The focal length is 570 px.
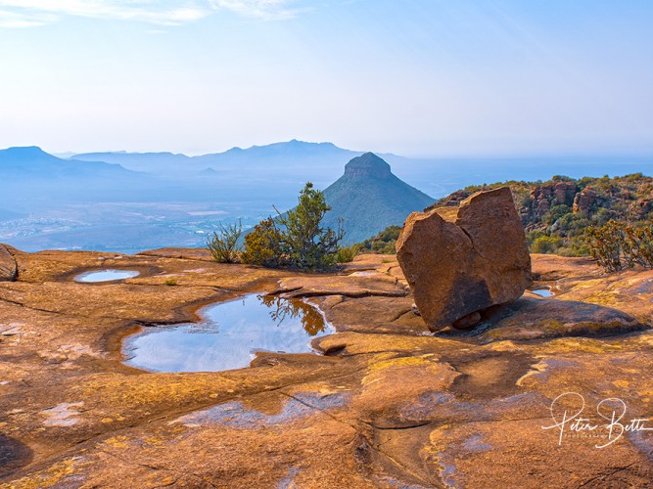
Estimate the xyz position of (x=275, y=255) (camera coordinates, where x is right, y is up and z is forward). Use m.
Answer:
(-1.82, -0.40, 20.43)

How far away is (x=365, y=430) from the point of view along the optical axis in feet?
20.4

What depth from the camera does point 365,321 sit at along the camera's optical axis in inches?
470

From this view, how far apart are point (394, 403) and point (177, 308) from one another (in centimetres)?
769

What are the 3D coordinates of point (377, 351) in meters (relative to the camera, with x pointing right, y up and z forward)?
(0.83, -1.76, 9.42)

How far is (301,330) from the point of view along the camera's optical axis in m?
11.9

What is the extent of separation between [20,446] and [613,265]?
1444 cm

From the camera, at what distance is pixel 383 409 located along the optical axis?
676 centimetres

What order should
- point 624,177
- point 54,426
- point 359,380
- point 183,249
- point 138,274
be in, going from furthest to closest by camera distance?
point 624,177
point 183,249
point 138,274
point 359,380
point 54,426

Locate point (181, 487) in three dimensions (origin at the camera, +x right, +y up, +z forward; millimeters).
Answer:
(-1263, -2121, 4986)

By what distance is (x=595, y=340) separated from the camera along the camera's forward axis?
30.0ft

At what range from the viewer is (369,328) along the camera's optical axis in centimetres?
1144

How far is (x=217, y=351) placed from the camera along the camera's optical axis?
34.2 feet

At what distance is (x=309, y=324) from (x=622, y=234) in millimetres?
9432

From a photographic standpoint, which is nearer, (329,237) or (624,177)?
(329,237)

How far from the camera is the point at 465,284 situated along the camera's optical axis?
11.1 m

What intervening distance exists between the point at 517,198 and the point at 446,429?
40671mm

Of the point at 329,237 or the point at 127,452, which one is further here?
the point at 329,237

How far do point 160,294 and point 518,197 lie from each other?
118ft

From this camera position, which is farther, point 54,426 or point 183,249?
point 183,249

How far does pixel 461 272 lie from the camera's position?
11.2 metres

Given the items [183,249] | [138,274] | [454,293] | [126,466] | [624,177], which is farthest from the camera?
[624,177]

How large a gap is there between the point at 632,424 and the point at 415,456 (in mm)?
2303
